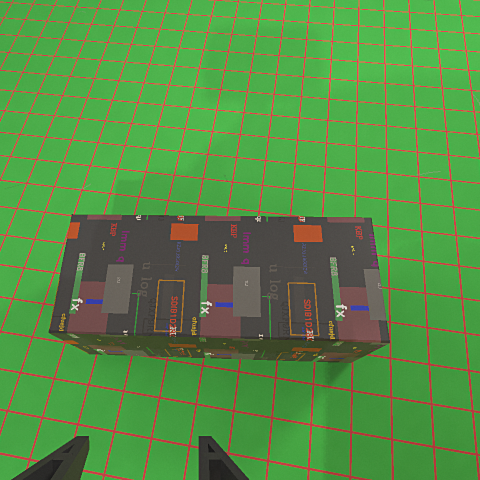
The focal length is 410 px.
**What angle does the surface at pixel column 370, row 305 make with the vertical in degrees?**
~90 degrees.

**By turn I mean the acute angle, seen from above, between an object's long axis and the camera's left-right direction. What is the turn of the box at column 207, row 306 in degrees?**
~0 degrees.

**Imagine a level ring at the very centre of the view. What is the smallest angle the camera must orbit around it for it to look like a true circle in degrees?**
~25 degrees.

